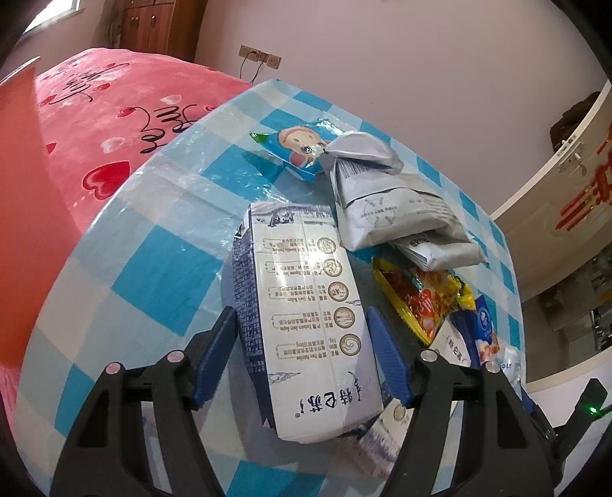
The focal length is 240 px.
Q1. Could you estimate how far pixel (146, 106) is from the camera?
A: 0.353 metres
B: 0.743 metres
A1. A

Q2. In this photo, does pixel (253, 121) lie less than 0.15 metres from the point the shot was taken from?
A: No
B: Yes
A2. A

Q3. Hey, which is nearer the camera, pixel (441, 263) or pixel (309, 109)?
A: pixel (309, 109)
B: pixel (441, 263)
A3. B

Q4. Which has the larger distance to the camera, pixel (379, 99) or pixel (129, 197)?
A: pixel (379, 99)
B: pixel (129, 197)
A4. A

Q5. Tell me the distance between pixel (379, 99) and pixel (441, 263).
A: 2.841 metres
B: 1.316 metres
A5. B

